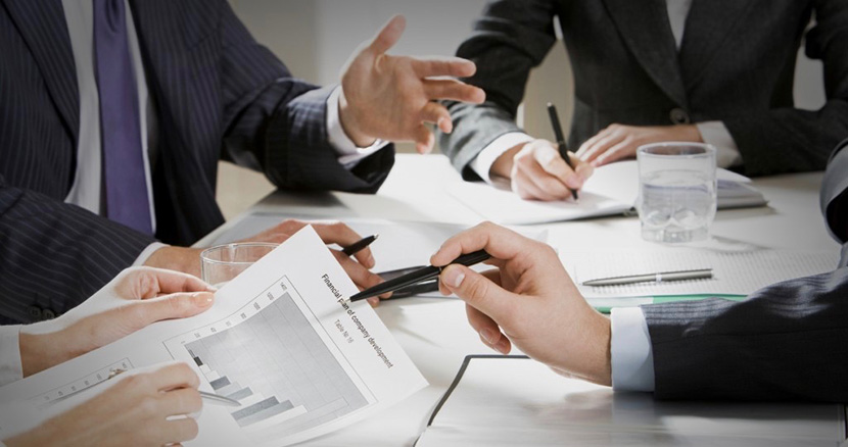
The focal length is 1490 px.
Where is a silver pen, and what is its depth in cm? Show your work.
Location: (652, 278)
Edge pixels: (583, 283), (711, 272)
Apparent size = √((711 − 583)² + (283 − 272)²) = 128 px
Physical size ≈ 12.8 cm
Depth = focal length × physical size ÷ apparent size = 1490 × 12.8 ÷ 128 = 149.0 cm
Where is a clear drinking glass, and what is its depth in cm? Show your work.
Location: (676, 191)
Edge pixels: (674, 242), (677, 143)
Apparent size = √((677 − 674)² + (242 − 143)²) = 99 px
Physical size ≈ 11.2 cm
Depth = focal length × physical size ÷ apparent size = 1490 × 11.2 ÷ 99 = 168.6 cm
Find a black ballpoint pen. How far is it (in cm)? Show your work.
Location: (419, 276)
Edge pixels: (350, 299), (489, 254)
Apparent size = √((489 − 350)² + (299 − 254)²) = 146 px
Physical size ≈ 12.3 cm
Depth = focal length × physical size ÷ apparent size = 1490 × 12.3 ÷ 146 = 125.5 cm
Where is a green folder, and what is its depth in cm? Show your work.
Location: (672, 300)
Edge pixels: (593, 306), (746, 296)
Apparent size = √((746 − 593)² + (306 − 296)²) = 153 px
Physical size ≈ 14.7 cm
Depth = focal length × physical size ÷ apparent size = 1490 × 14.7 ÷ 153 = 143.2 cm
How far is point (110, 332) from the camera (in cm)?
119.4
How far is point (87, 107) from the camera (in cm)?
175.8
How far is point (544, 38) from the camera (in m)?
2.39
